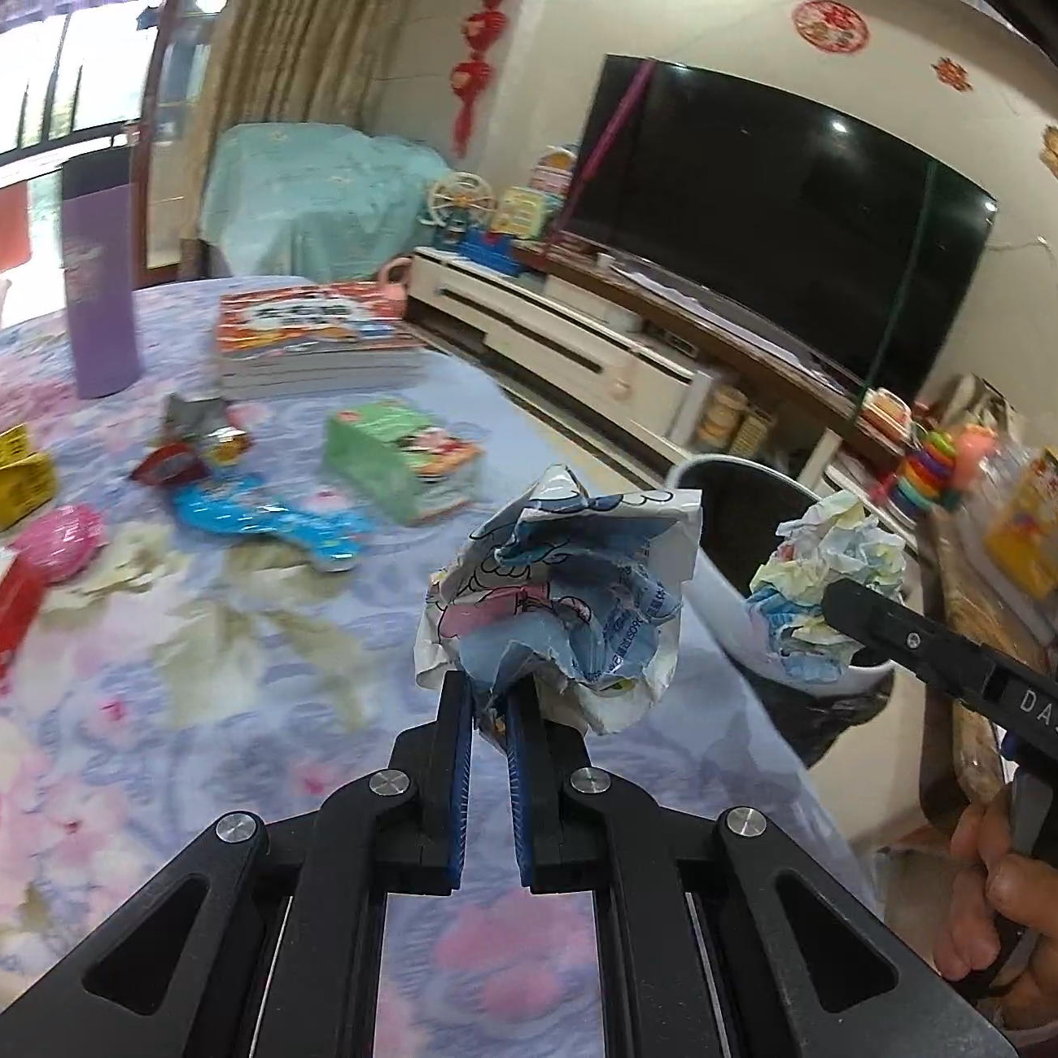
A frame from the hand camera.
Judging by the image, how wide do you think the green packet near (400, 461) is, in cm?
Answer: 6.2 centimetres
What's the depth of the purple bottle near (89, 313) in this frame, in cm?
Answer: 26.1 centimetres
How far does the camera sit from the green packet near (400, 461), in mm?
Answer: 271 millimetres
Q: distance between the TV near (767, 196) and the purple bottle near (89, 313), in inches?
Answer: 59.6 inches
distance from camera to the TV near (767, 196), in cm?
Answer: 97.3 centimetres
